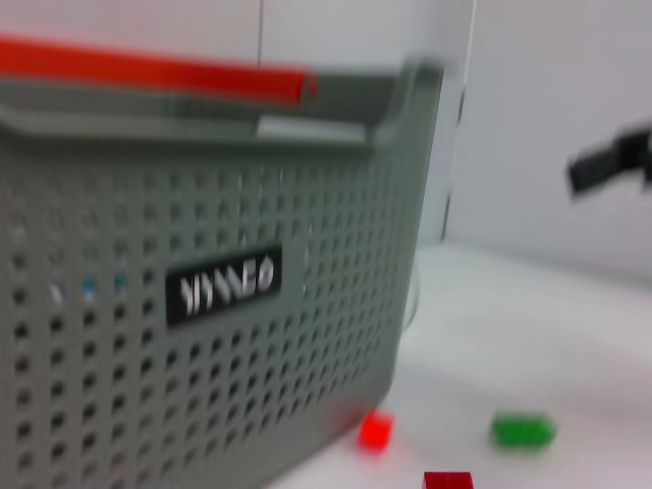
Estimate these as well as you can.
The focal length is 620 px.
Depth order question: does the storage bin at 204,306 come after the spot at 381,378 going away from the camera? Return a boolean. false
